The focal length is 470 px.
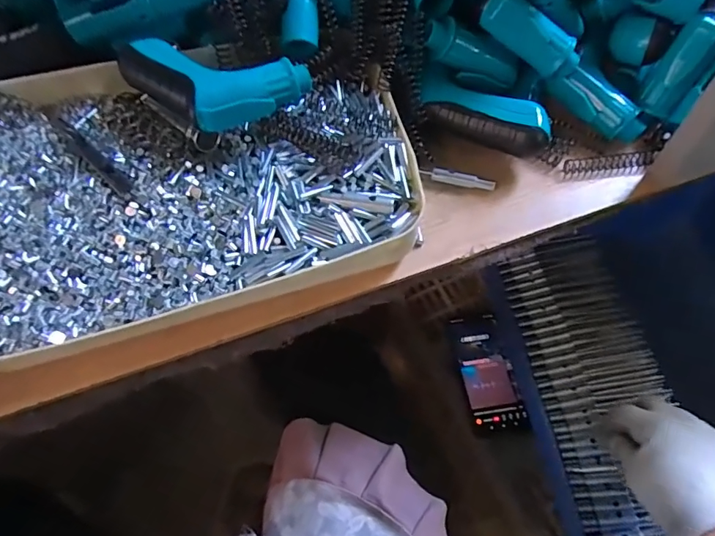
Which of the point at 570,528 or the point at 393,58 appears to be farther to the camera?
the point at 570,528

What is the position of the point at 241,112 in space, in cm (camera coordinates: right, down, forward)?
(-8.0, -10.7, 32.0)

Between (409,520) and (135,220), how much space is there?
1.084ft

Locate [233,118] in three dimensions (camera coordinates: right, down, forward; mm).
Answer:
(-86, -103, 322)

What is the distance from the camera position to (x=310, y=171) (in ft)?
1.111

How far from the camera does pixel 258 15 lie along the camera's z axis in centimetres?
36.0

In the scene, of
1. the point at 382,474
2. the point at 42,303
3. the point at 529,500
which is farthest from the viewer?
the point at 529,500

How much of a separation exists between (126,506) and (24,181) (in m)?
0.888

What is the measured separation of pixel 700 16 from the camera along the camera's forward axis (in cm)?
35.0

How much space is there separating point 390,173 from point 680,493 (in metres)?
0.325

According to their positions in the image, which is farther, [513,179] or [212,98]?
[513,179]

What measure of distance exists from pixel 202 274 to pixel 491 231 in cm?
21.3

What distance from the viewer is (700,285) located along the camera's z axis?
1.892 ft

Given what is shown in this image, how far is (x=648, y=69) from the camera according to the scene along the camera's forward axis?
1.292 feet

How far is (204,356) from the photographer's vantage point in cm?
33.2

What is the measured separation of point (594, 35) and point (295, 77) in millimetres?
264

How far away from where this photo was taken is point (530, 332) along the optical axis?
0.566m

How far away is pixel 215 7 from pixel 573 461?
54.5cm

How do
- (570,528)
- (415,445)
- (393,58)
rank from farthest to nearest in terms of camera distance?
(415,445) > (570,528) > (393,58)

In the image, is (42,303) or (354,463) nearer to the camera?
(42,303)

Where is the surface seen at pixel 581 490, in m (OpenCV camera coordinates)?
(0.232, 0.231, 0.484)

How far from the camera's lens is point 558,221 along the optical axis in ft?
1.180

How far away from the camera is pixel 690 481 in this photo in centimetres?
35.1
